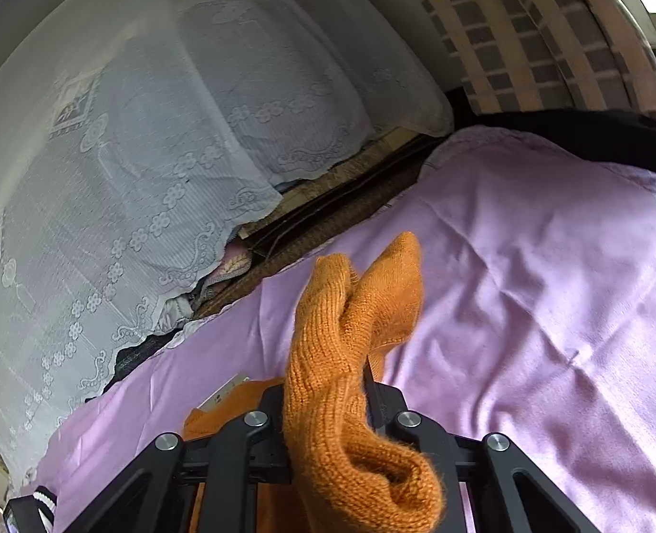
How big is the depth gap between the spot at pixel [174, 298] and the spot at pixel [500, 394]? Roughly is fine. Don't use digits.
forty-three centimetres
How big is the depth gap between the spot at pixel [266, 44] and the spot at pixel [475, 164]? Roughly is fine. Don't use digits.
eight centimetres
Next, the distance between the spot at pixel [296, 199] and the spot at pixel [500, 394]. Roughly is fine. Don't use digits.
forty-nine centimetres
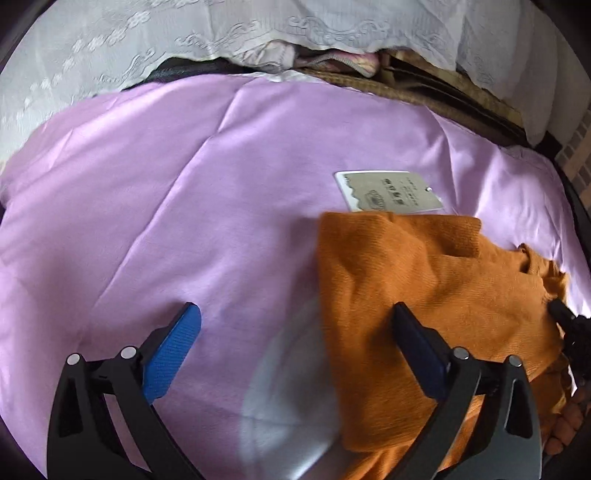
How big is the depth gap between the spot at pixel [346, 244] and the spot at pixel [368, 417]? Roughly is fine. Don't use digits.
five centimetres
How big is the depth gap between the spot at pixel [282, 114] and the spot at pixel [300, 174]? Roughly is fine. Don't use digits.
three centimetres
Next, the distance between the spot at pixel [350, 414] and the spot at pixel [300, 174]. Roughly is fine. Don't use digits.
seventeen centimetres
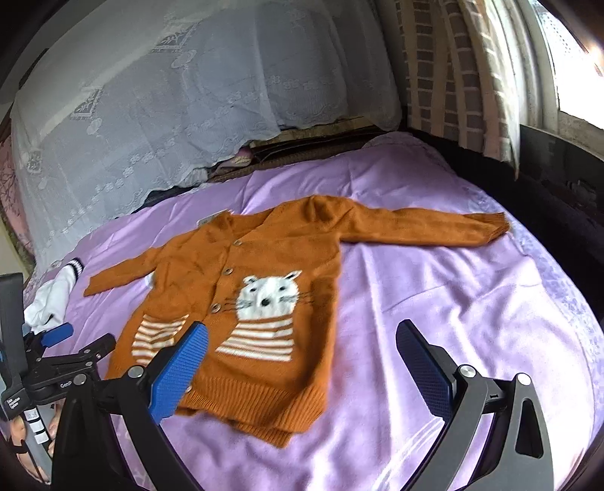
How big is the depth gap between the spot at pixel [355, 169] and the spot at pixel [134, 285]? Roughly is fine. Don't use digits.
sixteen centimetres
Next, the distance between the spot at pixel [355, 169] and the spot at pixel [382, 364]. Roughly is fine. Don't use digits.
forty-five centimetres
